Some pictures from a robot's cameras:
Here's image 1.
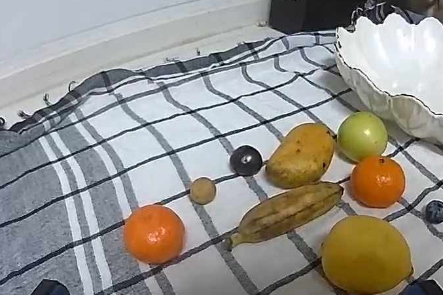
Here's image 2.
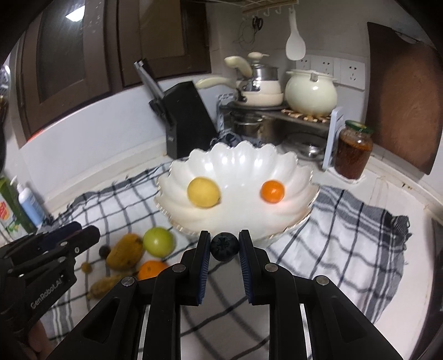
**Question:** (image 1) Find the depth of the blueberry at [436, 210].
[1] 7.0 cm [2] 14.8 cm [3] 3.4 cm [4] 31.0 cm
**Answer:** 4

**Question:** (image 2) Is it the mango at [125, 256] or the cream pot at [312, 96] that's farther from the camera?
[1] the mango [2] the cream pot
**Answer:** 2

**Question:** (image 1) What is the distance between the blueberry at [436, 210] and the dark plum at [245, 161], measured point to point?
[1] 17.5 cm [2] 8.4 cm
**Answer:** 1

